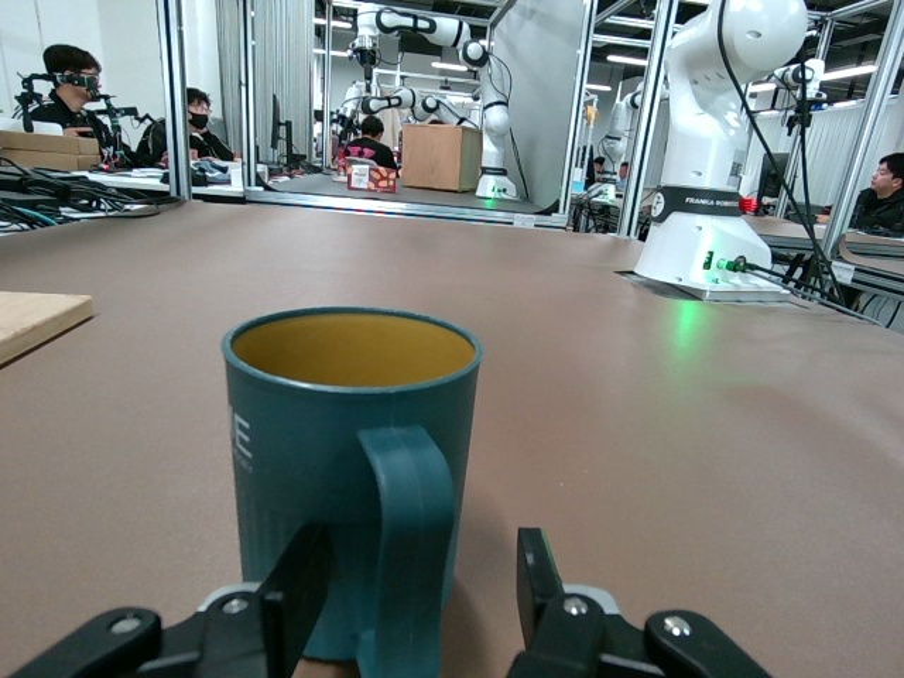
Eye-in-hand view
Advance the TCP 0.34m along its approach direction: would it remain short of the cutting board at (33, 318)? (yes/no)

no

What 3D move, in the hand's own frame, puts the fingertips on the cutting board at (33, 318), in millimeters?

left 302mm, up 61mm and forward 241mm

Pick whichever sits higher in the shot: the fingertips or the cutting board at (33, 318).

the cutting board at (33, 318)

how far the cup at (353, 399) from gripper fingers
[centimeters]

5.9cm

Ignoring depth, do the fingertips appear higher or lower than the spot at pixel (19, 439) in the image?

lower

